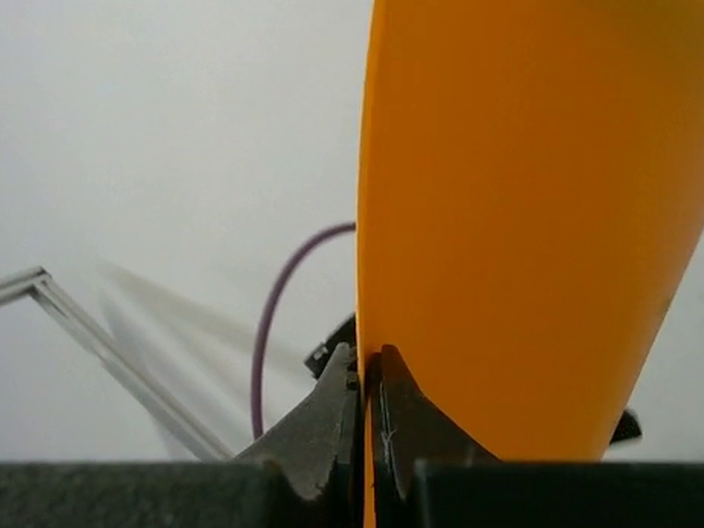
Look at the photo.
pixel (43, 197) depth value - 106 cm.
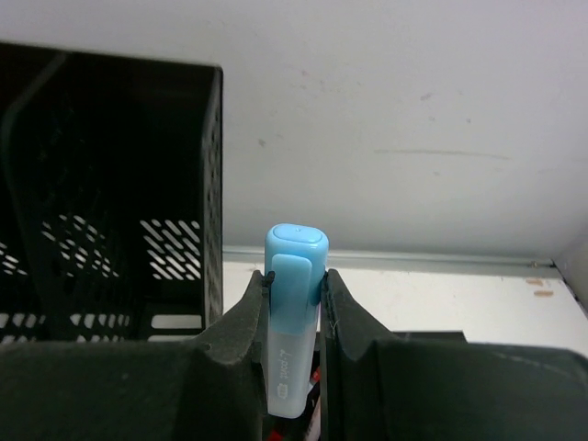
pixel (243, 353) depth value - 7 cm.
